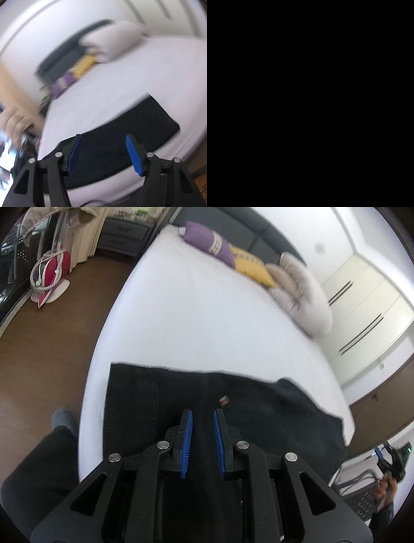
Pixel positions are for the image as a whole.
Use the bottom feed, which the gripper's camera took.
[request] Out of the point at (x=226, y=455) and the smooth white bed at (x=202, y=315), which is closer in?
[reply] the point at (x=226, y=455)
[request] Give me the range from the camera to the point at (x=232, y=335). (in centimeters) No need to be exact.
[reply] ~36 centimeters
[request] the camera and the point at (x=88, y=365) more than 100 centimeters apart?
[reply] no
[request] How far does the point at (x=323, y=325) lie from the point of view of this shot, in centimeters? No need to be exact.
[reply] ~94 centimeters
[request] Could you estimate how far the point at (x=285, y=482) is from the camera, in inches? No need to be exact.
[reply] ~2 inches
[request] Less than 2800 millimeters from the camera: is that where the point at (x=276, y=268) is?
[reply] yes
